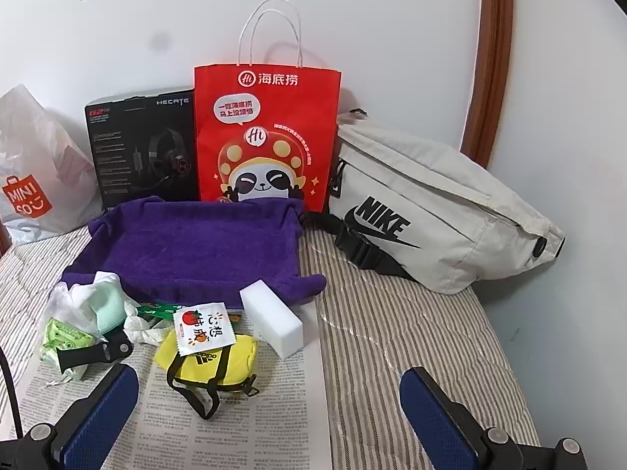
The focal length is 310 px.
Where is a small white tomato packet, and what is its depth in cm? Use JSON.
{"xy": [202, 329], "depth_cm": 32.9}
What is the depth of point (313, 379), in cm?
31.6
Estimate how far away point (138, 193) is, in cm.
53.8
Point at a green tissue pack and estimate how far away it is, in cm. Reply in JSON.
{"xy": [66, 336], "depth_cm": 30.0}
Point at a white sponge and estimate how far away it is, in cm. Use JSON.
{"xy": [271, 317], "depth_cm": 32.0}
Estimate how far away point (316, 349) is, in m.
0.347
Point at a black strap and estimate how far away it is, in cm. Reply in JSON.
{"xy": [95, 354], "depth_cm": 30.4}
